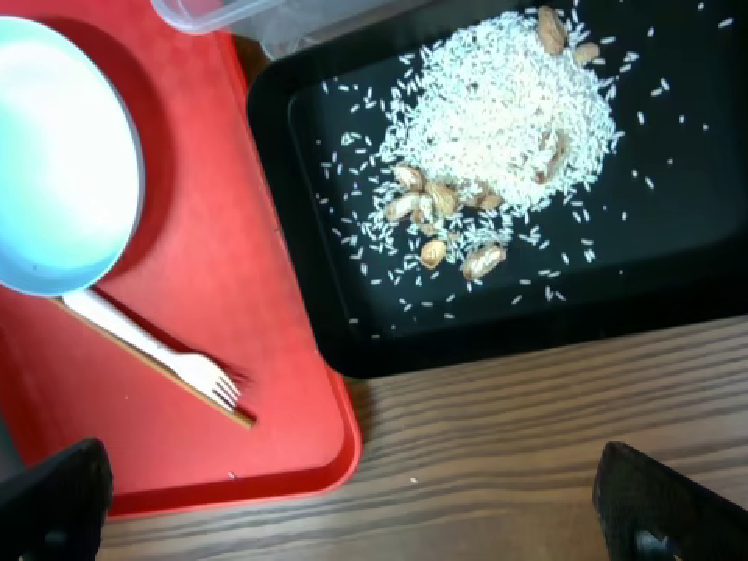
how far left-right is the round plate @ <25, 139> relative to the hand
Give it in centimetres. left 23.4 centimetres
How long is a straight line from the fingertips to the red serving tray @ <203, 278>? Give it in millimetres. 282 millimetres
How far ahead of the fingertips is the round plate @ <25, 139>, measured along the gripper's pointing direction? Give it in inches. 11.5 inches
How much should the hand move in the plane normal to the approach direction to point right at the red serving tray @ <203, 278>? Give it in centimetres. left 10.6 centimetres, down 7.6 centimetres
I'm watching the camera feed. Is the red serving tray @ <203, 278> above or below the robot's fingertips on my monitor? above
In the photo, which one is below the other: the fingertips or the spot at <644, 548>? the spot at <644, 548>
